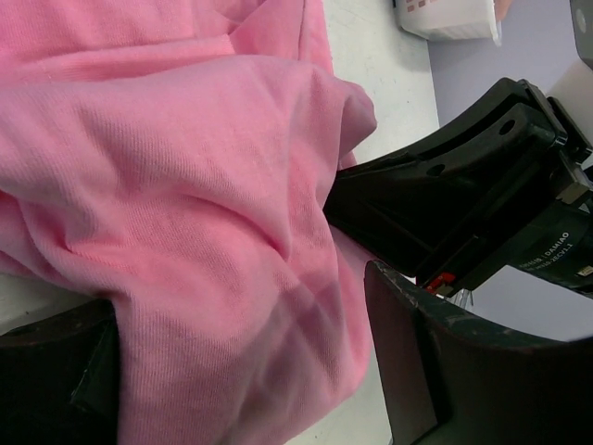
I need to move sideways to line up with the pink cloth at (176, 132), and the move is 27 mm left.
